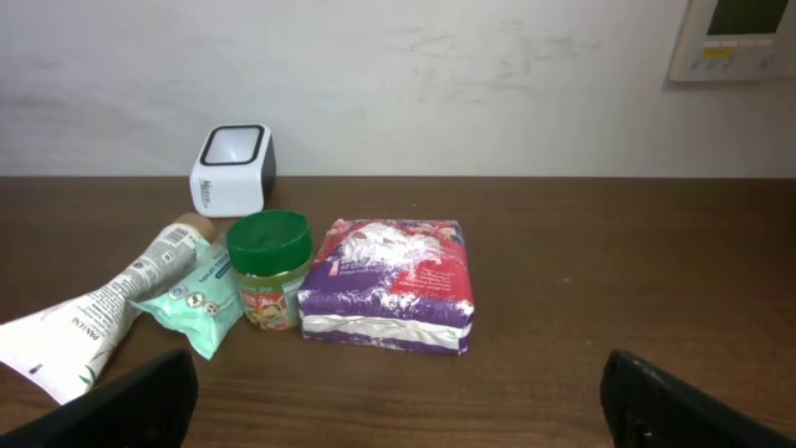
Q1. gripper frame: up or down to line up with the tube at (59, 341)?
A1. down

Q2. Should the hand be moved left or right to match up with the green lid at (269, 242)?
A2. left

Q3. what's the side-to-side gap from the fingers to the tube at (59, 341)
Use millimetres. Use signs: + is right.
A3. -234

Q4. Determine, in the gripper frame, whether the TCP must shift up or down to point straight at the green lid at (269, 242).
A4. down

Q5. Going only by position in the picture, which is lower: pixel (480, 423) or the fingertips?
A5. pixel (480, 423)

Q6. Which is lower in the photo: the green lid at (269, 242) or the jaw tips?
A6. the jaw tips

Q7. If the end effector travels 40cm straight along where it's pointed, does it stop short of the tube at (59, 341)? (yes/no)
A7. no

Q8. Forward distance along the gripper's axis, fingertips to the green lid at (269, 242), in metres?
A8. 0.202

